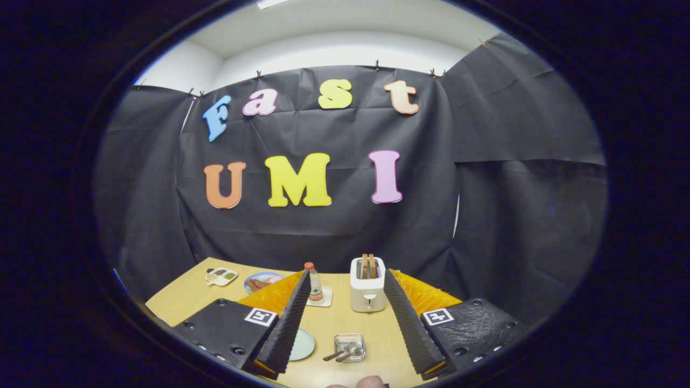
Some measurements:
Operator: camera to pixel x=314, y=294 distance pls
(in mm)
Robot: 500 mm from the camera.
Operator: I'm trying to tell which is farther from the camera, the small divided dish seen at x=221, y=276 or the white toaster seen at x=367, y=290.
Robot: It's the small divided dish.
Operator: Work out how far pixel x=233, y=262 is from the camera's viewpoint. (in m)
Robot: I'd say 0.853 m.
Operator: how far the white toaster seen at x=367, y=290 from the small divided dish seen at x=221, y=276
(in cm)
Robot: Just about 71.2 cm.
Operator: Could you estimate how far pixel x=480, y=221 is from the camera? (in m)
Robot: Around 0.641 m.
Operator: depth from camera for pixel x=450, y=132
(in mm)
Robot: Estimated at 791 mm.
